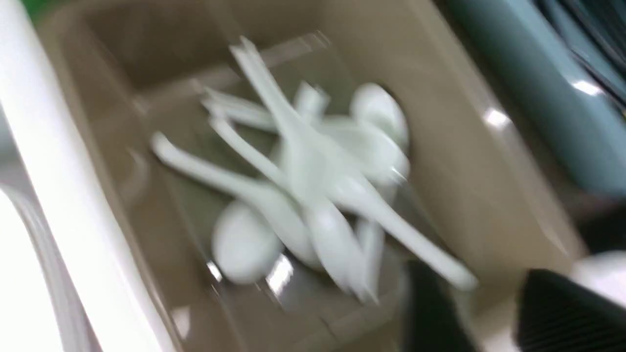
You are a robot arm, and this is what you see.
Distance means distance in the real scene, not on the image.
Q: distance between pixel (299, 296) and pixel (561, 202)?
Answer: 21.4 cm
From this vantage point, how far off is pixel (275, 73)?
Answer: 35.2 cm
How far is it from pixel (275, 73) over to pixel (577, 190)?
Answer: 25.5 cm
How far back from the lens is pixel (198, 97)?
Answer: 33.6 cm
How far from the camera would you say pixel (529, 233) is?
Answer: 26.1 cm
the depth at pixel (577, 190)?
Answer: 34.7 cm
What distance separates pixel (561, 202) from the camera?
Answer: 34.3 cm
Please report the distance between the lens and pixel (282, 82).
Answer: 35.0 cm
